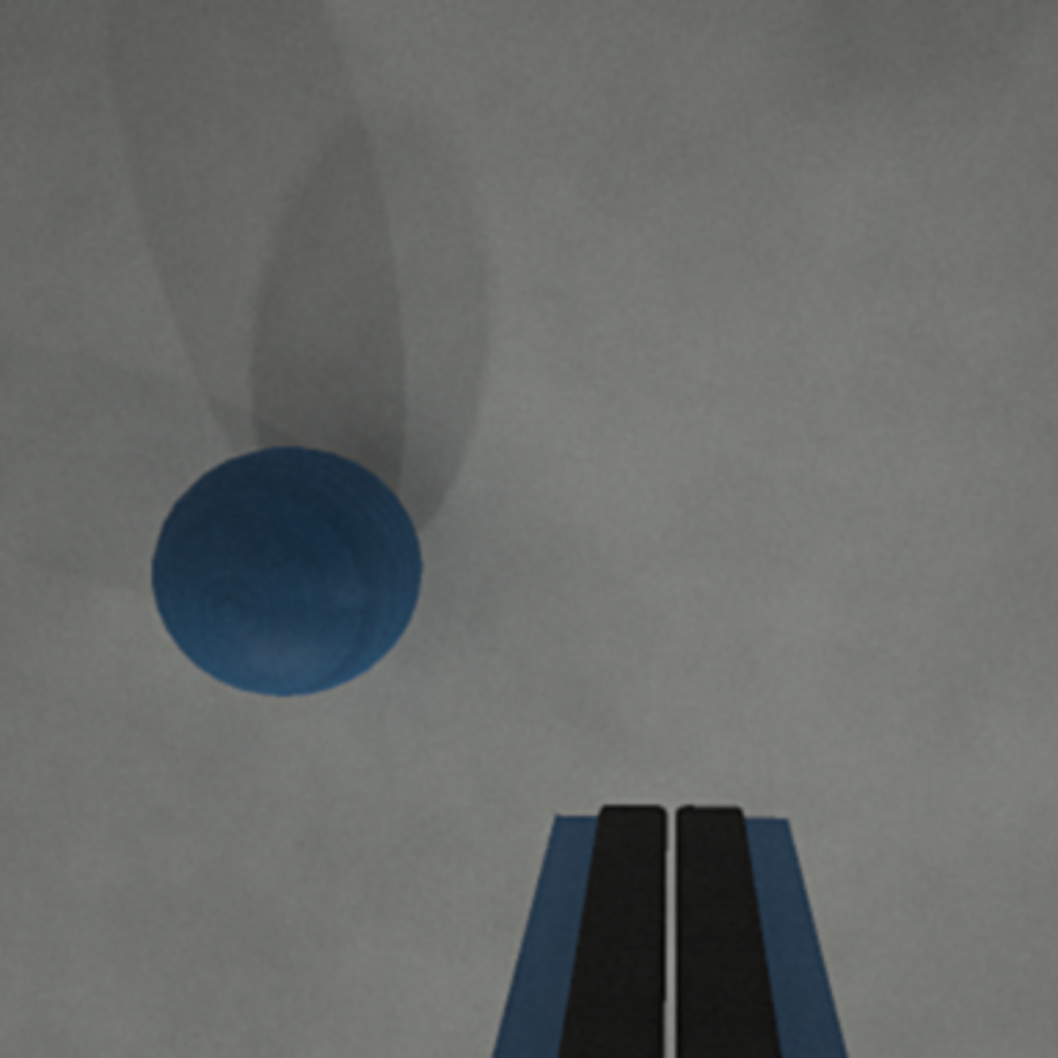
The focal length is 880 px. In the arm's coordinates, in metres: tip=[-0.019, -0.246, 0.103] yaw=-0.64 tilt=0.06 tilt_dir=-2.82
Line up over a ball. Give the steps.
Ball: at (287, 571)
Where the gripper would land: (682, 668)
Error right in the picture: about -0.059 m
Error up in the picture: about 0.031 m
Picture right, in the arm's axes = (cos(yaw), sin(yaw)) = (cos(-0.64), sin(-0.64)) = (0.802, -0.597)
Picture up, in the arm's axes = (-sin(yaw), cos(yaw)) = (0.597, 0.802)
Move = error right * picture right + error up * picture up = -0.059 * (0.802, -0.597) + 0.031 * (0.597, 0.802) = (-0.029, 0.060) m
Goal = tip + move = (-0.019, -0.246) + (-0.029, 0.060) = (-0.048, -0.186) m
Distance to move = sqrt((-0.029)^2 + 0.060^2) = 0.067 m
Lined up before the move (within 0.02 m)? 0.067 >= 0.02, so no
